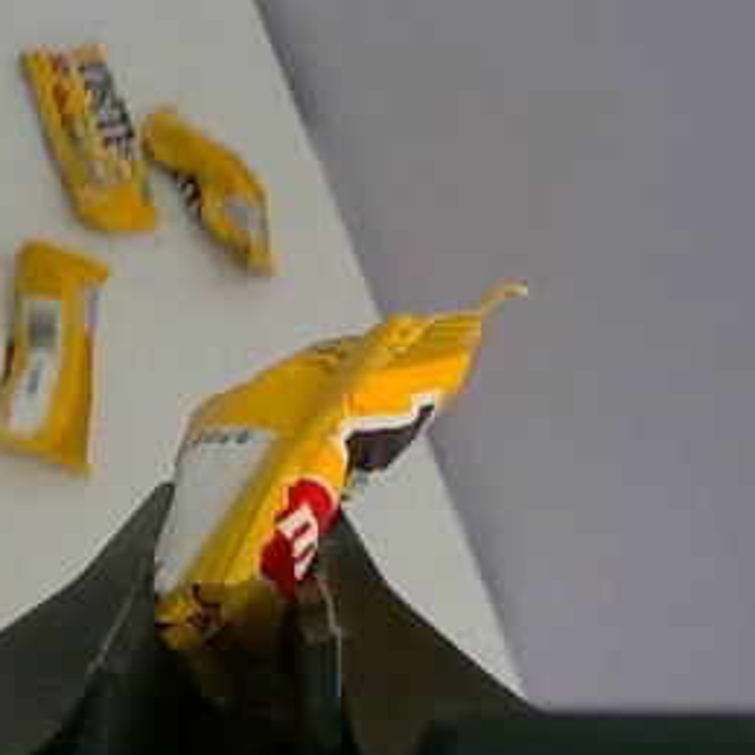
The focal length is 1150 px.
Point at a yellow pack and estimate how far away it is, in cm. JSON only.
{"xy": [45, 397], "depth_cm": 62.7}
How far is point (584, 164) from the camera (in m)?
0.707
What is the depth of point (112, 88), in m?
0.737
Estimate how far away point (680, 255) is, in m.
0.670
